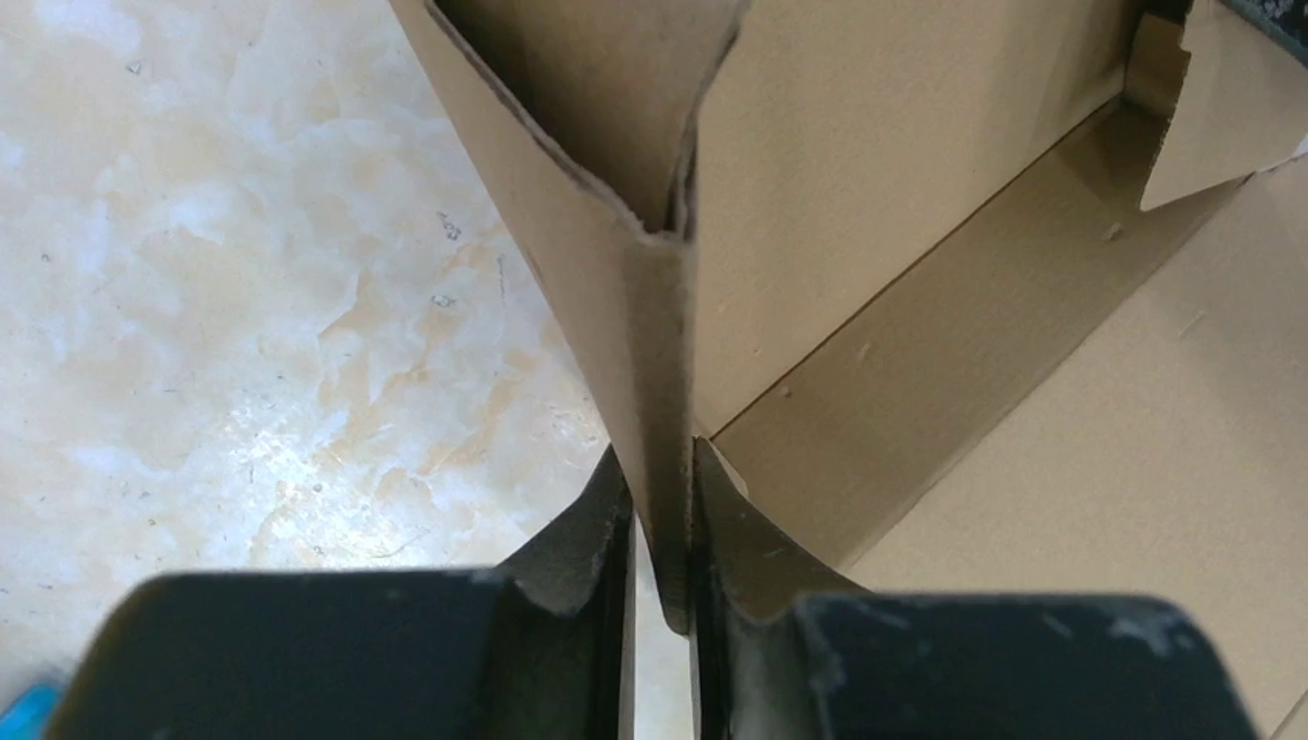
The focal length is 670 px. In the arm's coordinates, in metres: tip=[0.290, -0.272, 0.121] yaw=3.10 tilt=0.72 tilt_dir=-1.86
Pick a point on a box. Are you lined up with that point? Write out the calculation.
Box: at (946, 386)
Going straight down, the gripper lands at: (606, 374)
Offset right in the image: about 0.108 m
Offset up in the image: about 0.001 m
Image right, in the arm's axes = (cos(yaw), sin(yaw)) = (cos(3.10), sin(3.10)) = (-0.999, 0.042)
Image up, in the arm's axes = (-sin(yaw), cos(yaw)) = (-0.042, -0.999)
Move = offset right * image right + offset up * image up = 0.108 * (-0.999, 0.042) + 0.001 * (-0.042, -0.999) = (-0.108, 0.004) m
Target = tip + move = (0.290, -0.272) + (-0.108, 0.004) = (0.182, -0.268) m
Distance to move = sqrt((-0.108)^2 + 0.004^2) = 0.108 m
Lined up (within 0.02 m)? 0.108 >= 0.02, so no
